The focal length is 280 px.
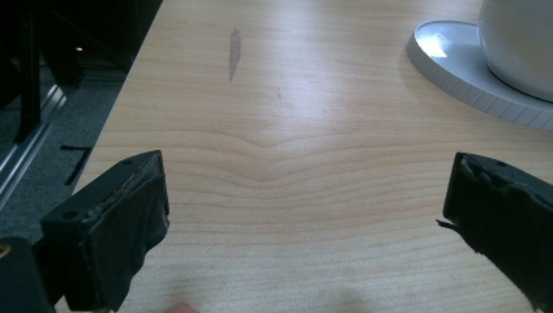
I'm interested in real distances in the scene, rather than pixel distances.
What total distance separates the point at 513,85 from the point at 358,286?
0.219m

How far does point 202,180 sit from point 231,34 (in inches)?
6.63

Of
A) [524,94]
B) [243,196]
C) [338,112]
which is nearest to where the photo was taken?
[243,196]

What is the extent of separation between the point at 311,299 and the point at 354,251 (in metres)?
0.030

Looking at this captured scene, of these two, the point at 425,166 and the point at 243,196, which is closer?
the point at 243,196

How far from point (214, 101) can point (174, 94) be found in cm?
2.7

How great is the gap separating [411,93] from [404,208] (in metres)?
0.119

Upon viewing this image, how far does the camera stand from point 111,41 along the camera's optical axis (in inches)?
49.66

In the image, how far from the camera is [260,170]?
0.152 metres

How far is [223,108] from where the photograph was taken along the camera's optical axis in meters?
0.184

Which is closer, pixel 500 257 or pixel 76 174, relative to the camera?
pixel 500 257

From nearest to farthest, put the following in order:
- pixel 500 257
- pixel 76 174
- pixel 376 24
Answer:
pixel 500 257, pixel 376 24, pixel 76 174

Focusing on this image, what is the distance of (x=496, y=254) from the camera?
0.247 feet

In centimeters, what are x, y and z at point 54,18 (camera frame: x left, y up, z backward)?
(85.2, 52.8, -107.6)

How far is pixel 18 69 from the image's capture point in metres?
1.009

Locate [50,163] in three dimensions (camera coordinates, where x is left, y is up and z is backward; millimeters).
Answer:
(793, -24, -983)

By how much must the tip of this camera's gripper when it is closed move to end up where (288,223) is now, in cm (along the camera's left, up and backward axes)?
(0.4, -2.9, -2.1)

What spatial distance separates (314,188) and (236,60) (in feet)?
0.437

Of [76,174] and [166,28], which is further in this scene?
[76,174]

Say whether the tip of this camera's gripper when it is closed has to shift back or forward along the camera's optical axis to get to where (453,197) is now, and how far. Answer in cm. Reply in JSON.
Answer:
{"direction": "back", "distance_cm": 2.5}

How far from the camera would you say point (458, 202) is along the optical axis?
0.280 ft

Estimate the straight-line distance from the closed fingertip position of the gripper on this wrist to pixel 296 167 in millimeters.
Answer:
46

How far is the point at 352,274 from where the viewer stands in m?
0.119

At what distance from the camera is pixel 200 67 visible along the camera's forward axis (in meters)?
0.214

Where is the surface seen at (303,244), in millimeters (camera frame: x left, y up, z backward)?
(-12, -39, -126)

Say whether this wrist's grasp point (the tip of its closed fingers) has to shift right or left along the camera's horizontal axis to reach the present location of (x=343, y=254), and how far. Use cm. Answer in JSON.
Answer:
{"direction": "right", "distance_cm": 2.0}

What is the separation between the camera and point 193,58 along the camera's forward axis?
221mm
